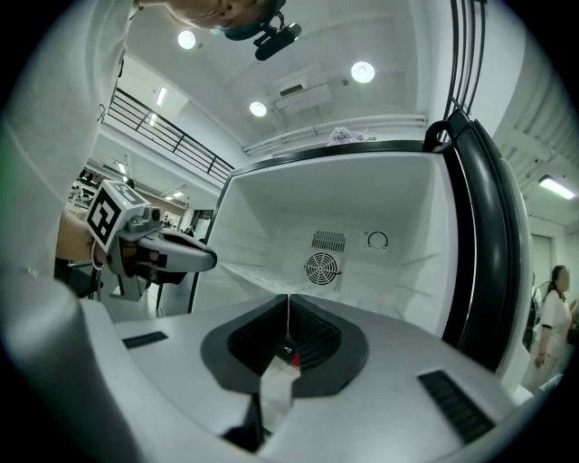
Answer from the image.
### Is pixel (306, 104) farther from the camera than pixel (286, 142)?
Nope

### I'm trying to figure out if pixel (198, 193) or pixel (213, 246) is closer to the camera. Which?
Pixel (213, 246)

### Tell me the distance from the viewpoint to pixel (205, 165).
3.71 m

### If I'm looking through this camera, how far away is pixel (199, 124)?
3.24 m

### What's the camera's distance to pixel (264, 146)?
4.54 m

